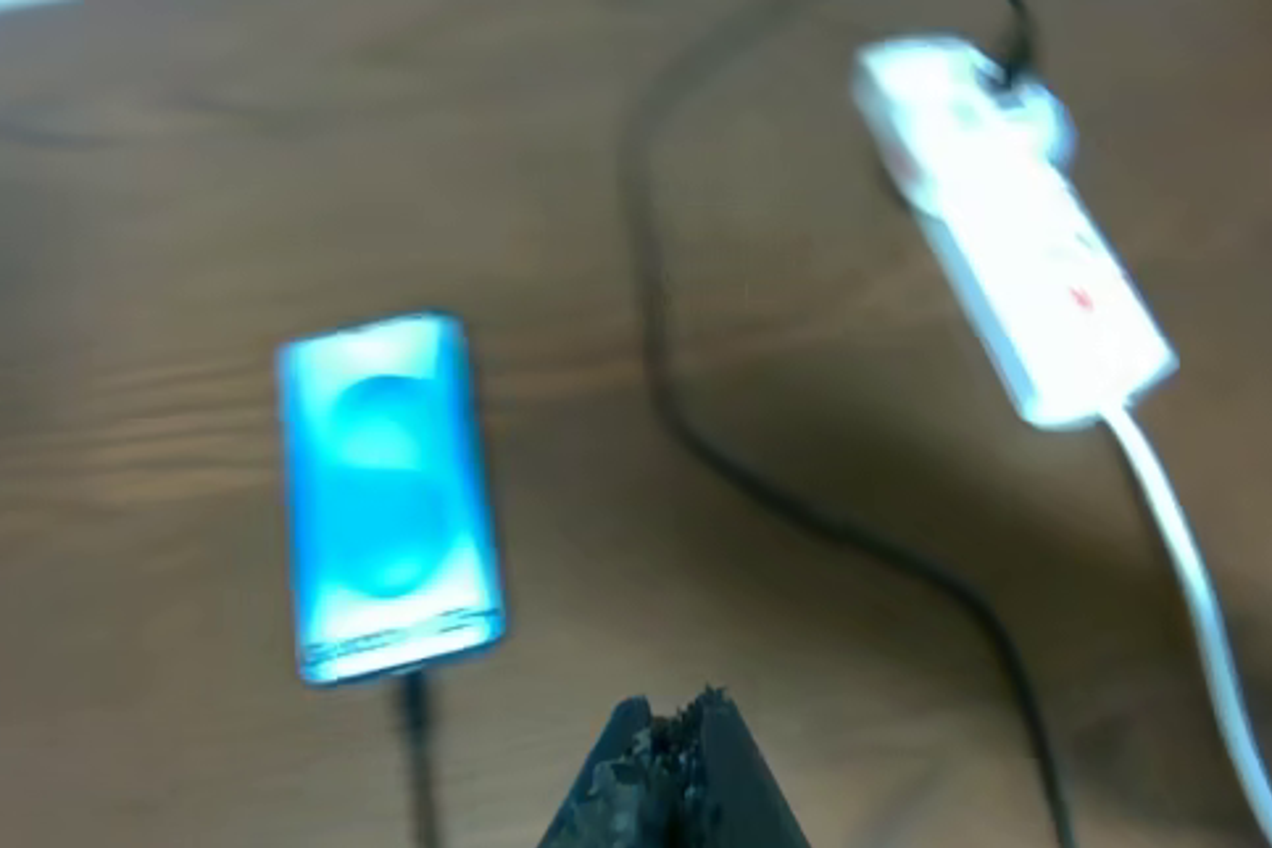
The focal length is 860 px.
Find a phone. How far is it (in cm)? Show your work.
Location: (391, 504)
Edges: (290, 508), (486, 485)
Apparent span = sqrt((486 - 290)**2 + (508 - 485)**2) = 197 px
Real span ~ 8.2 cm
Depth = focal length * real span / apparent span = 860 * 8.2 / 197 = 35.8 cm
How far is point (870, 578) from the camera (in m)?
0.339
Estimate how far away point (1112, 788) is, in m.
0.301
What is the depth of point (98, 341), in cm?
41.0
